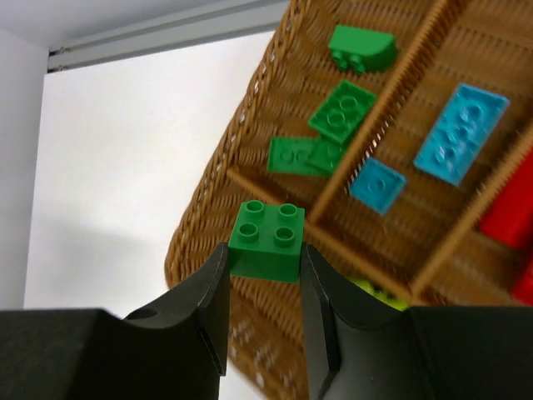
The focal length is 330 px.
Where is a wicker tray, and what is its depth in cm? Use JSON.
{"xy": [376, 246], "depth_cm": 26.8}
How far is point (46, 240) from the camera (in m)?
0.49
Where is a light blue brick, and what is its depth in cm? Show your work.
Location: (470, 116)
Edge pixels: (434, 176), (485, 91)
Size in pixels = √((485 - 434)² + (176 - 91)²) = 99 px
True size ≈ 6.5 cm
Distance from the camera = focal length × true size / size in pixels = 330 × 6.5 / 99 = 21.7 cm
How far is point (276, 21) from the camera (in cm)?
33.0
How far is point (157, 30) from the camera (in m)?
0.41
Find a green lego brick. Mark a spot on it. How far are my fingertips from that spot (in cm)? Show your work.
Where the fingertips would meet: pixel (266, 251), depth ≈ 14.9 cm
Green lego brick: pixel (267, 235), depth ≈ 14.4 cm
Ahead = object depth - fingertip depth = 14.4 - 14.9 = -0.5 cm
Right of the fingertips ≈ 0.1 cm
Down from the fingertips ≈ -0.8 cm
Distance = √(ahead² + right² + down²) = √((-0.5)² + 0.1² + (-0.8)²) = 0.9 cm
